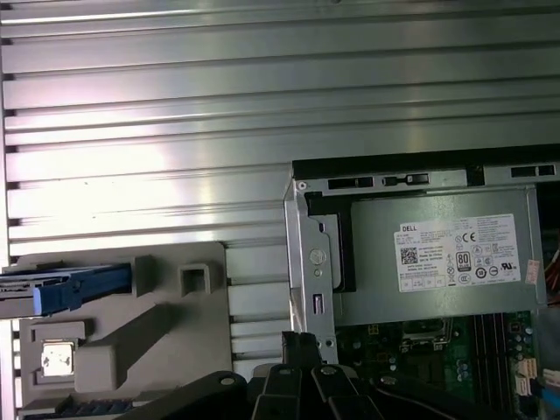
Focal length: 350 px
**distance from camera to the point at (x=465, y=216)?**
Looks like 0.216 m.

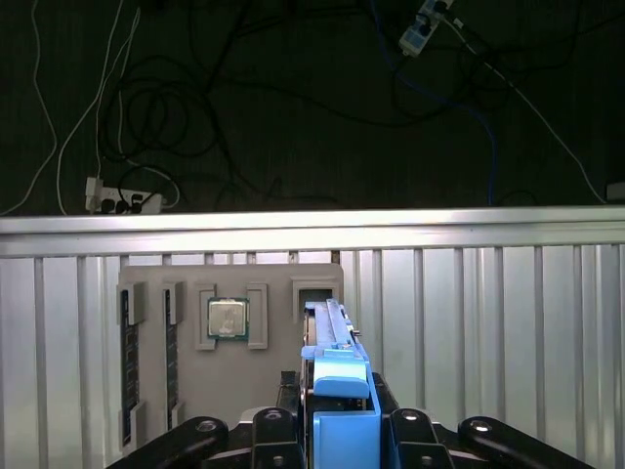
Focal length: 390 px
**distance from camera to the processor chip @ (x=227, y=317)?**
Looks like 0.345 m.

